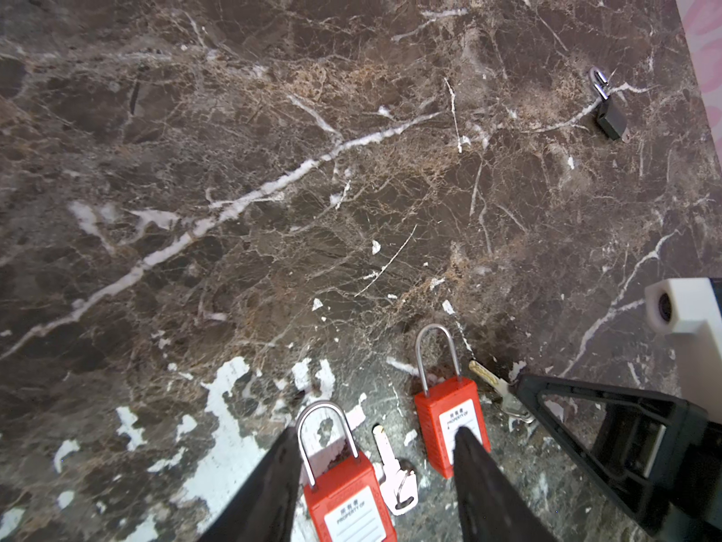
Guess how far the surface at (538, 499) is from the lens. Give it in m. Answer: I'd say 0.234 m.
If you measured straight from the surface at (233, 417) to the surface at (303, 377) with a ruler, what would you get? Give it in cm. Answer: I'd say 4.1 cm.
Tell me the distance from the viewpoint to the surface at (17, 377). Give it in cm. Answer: 14.0 cm, roughly.
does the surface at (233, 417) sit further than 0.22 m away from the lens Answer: No
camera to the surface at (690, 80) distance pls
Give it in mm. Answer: That's 369 mm.
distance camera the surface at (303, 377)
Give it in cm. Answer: Depth: 18.1 cm.
